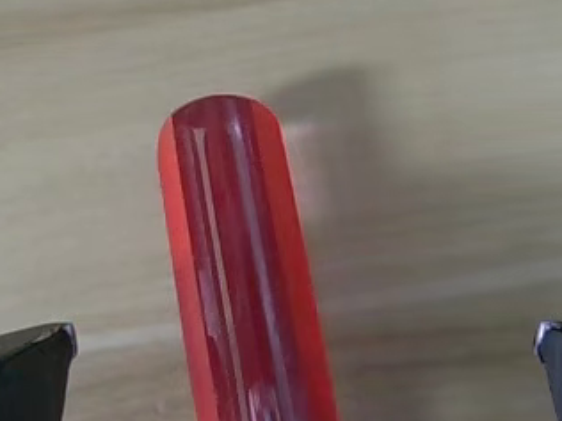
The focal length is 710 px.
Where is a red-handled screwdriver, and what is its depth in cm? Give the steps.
Location: (246, 393)
Endpoints: (194, 406), (332, 384)
Apparent size = √((332 - 194)² + (406 - 384)²) = 140 px
Real size ≈ 2.4 cm
Depth = focal length × real size / apparent size = 710 × 2.4 / 140 = 12.2 cm
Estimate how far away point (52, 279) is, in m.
0.135
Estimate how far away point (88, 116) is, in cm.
14.3
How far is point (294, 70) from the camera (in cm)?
14.1
